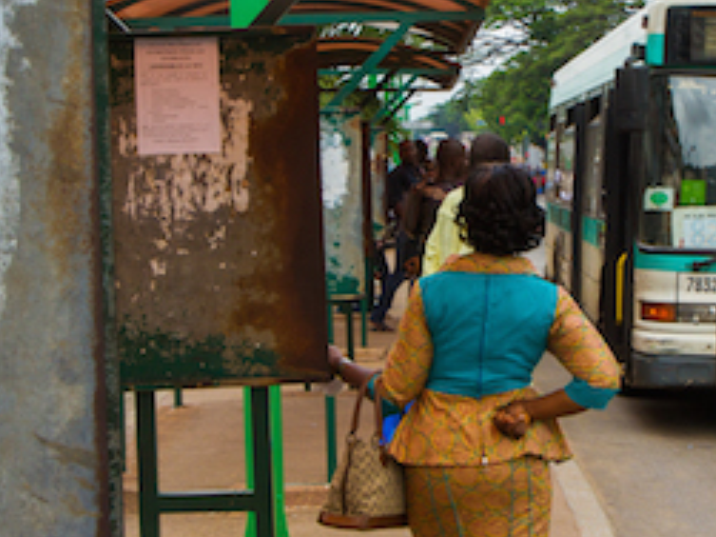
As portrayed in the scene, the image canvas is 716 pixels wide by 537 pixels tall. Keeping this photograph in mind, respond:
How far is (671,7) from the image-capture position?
945 cm

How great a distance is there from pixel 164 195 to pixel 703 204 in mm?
5996

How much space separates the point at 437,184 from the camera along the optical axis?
11986 mm

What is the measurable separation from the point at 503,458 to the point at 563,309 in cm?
42

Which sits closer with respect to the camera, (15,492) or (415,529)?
(15,492)

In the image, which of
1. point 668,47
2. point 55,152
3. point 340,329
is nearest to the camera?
point 55,152

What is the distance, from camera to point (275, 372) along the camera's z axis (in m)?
4.14

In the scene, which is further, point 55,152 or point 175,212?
point 175,212

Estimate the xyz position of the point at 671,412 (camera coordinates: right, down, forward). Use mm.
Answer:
(2274, 1047, 10967)

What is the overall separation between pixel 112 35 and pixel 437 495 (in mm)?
1459

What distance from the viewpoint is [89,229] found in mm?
2008

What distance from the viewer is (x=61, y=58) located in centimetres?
199

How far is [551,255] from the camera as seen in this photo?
56.4ft

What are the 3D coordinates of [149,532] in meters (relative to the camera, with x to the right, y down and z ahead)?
(-0.53, 0.68, 4.04)

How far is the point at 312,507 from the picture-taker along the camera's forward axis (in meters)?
7.43

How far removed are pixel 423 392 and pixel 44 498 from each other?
2098mm

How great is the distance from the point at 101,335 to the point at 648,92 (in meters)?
7.81

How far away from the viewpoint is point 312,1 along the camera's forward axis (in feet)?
29.3

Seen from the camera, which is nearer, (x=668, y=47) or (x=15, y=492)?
(x=15, y=492)

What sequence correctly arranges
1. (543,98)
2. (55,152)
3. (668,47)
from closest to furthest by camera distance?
(55,152)
(668,47)
(543,98)

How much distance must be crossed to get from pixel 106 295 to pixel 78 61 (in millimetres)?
304

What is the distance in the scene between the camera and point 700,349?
9.39 meters

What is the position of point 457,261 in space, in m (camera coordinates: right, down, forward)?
(0.26, -0.02, 4.03)
